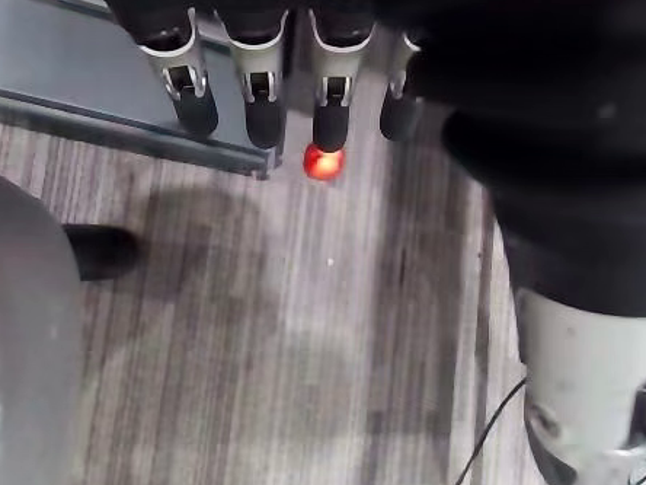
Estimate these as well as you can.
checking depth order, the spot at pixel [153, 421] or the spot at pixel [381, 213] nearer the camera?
the spot at pixel [153, 421]
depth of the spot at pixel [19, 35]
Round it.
0.43 m
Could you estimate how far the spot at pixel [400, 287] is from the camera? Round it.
0.71 m
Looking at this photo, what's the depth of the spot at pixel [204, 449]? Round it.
0.59 m
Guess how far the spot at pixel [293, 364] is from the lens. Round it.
0.64 m
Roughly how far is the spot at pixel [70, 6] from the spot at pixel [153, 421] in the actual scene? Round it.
0.49 m
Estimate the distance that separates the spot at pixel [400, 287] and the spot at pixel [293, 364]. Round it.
0.21 m
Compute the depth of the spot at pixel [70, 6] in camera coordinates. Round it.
0.45 m
